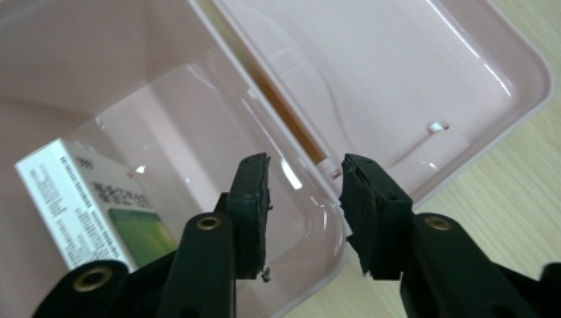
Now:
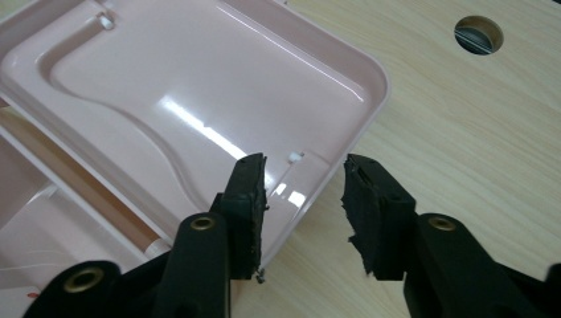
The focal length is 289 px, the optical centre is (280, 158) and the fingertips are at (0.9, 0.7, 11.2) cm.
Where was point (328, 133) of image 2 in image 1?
[471, 115]
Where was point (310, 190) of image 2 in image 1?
[447, 162]
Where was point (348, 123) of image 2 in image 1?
[491, 112]
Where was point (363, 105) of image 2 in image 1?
[509, 100]
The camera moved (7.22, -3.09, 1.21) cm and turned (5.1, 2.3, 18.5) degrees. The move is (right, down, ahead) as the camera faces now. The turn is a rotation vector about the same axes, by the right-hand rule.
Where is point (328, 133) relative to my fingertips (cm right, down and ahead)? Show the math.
Match in image 1: (471, 115)
Lens distortion: small
With the camera's turn undone = (471, 115) rotated by (-5.1, -2.3, -18.5) degrees = (433, 87)
Disparity in x = 433 - 328 = 105 px
Pixels from centre = 433 - 280 = 153 px
Depth = (focal length × move right - pixels from centre × move ahead) / disparity = (289 × 7.22 - 153 × 1.21) / 105 = (2086.58 - 185.13) / 105 = 1901.45 / 105 = 18.1 cm
Right of the camera = (x - centre x) × depth / focal length = (328 - 280) × 18.1 / 289 = 3.0 cm
Down from the camera = (y - centre y) × depth / focal length = (133 - 158) × 18.1 / 289 = -1.6 cm
Offset = (right, down, depth) - fingertips = (3.0, -1.6, 18.1) - (0.9, 0.7, 11.2) = (2.1, -2.3, 6.9) cm
If I closed now, would that point be between the fingertips? no
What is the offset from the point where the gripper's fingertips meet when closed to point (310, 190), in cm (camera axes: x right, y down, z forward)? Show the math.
Match in image 1: (447, 162)
Lens distortion: small
With the camera's turn undone = (447, 162) rotated by (-5.1, -2.3, -18.5) degrees = (429, 137)
Disparity in x = 429 - 310 = 119 px
Pixels from centre = 429 - 280 = 149 px
Depth = (focal length × move right - pixels from centre × move ahead) / disparity = (289 × 7.22 - 149 × 1.21) / 119 = (2086.58 - 180.29) / 119 = 1906.29 / 119 = 16.0 cm
Right of the camera = (x - centre x) × depth / focal length = (310 - 280) × 16.0 / 289 = 1.7 cm
Down from the camera = (y - centre y) × depth / focal length = (190 - 158) × 16.0 / 289 = 1.8 cm
Offset = (right, down, depth) - fingertips = (1.7, 1.8, 16.0) - (0.9, 0.7, 11.2) = (0.8, 1.1, 4.8) cm
If I closed now, would that point be between the fingertips? no
